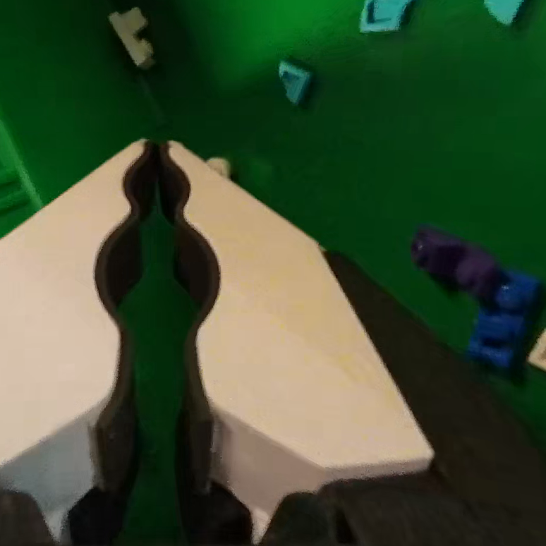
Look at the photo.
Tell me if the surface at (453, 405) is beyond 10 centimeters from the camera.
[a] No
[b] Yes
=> a
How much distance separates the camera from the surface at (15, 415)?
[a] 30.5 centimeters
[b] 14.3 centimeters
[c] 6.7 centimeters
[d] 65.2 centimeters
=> c
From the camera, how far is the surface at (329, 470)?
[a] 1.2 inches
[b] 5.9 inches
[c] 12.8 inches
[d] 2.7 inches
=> d
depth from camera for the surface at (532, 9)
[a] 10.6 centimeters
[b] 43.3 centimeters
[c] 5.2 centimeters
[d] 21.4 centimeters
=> a
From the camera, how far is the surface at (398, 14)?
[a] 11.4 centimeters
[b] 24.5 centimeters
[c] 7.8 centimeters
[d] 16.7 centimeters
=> a
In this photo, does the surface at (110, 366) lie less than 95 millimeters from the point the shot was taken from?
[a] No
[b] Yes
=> b
